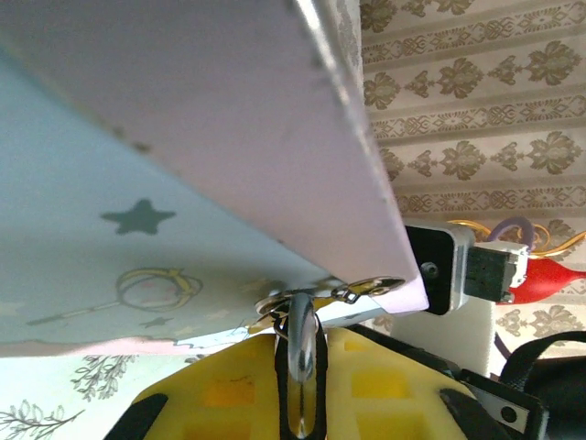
Question: Determine whether the spot at column 352, row 42 is located at a distance greater than 30 centimetres from the camera.
Answer: yes

Question: Please tell me the depth of the padlock at column 302, row 353 as seen from the camera.
Answer: 7 centimetres

Question: Give an estimate of the distance between the spot at column 200, row 408 and the padlock at column 302, row 353.
Answer: 2 centimetres

